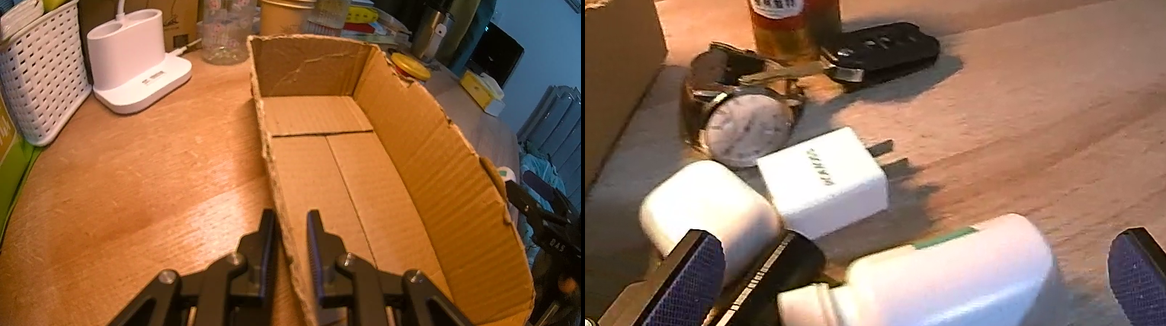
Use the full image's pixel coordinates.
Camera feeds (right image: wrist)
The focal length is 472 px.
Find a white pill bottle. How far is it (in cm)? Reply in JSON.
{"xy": [931, 309], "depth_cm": 11.0}
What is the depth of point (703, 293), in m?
0.092
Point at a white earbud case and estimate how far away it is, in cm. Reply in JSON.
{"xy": [710, 210], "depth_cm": 15.5}
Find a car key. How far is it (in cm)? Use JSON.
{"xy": [881, 50], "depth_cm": 24.5}
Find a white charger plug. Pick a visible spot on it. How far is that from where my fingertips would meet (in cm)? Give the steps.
Where the fingertips would meet: at (919, 224), depth: about 12.9 cm
White charger plug: at (825, 183), depth: about 16.9 cm
Ahead = object depth - fingertip depth = 16.9 - 12.9 = 4.0 cm
Right of the fingertips: about -3.4 cm
Down from the fingertips: about -0.4 cm
Total distance = sqrt(ahead^2 + right^2 + down^2) = sqrt(4.0^2 + (-3.4)^2 + (-0.4)^2) = 5.3 cm
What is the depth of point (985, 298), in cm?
11.4
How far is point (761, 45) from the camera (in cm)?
26.0
